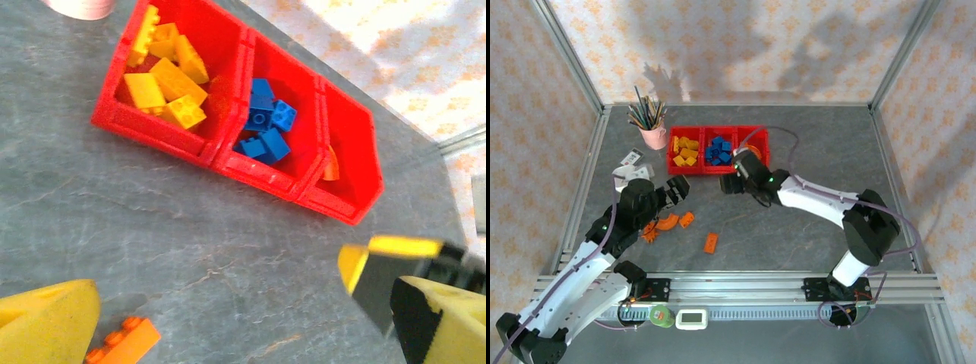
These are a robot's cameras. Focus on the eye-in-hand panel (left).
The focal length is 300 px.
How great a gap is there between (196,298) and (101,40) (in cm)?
29.5

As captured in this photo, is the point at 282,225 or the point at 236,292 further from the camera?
the point at 282,225

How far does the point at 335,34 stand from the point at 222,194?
44.1cm

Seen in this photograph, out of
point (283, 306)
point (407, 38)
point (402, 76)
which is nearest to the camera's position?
point (283, 306)

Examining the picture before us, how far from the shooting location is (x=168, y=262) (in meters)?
0.29

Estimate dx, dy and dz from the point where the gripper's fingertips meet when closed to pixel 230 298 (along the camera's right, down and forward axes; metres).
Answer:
(-0.010, 0.085, 0.217)

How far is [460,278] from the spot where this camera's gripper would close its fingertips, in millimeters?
159

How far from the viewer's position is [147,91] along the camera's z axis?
0.30 metres

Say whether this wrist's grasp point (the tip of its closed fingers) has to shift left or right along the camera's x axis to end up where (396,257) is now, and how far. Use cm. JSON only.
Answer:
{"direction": "right", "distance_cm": 10.3}

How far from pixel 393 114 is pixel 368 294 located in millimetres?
646

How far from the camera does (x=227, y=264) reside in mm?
322

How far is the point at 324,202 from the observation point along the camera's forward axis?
39.2 centimetres

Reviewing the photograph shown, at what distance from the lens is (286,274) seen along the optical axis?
0.36 meters

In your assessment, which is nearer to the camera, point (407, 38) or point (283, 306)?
point (283, 306)

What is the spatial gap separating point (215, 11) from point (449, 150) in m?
0.80

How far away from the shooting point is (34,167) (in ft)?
0.82

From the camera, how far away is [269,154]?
0.38 m

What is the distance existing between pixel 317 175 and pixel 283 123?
85mm

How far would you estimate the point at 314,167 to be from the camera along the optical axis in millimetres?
354

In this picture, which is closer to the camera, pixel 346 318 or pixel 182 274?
pixel 182 274

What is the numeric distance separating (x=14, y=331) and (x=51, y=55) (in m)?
0.31

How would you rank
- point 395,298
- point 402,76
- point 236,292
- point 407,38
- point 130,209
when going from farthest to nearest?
point 402,76, point 407,38, point 236,292, point 130,209, point 395,298

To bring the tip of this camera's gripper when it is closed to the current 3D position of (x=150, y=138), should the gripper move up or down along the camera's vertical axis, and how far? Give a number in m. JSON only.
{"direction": "up", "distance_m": 0.077}

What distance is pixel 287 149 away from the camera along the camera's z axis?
15.27 inches

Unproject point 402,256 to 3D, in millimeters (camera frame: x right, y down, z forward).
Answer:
(107, 49, 194)

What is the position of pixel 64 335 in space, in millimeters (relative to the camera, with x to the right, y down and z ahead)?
(-46, 40, 78)

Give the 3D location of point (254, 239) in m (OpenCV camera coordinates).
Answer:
(0.017, 0.067, 0.353)
